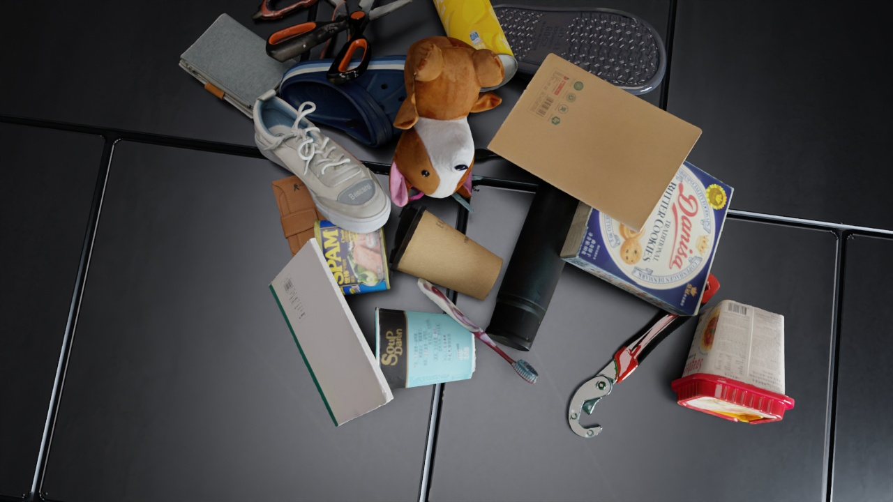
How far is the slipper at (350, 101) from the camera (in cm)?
82.4
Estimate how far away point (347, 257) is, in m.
0.776
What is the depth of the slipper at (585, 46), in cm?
85.4
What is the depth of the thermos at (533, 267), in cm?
81.6
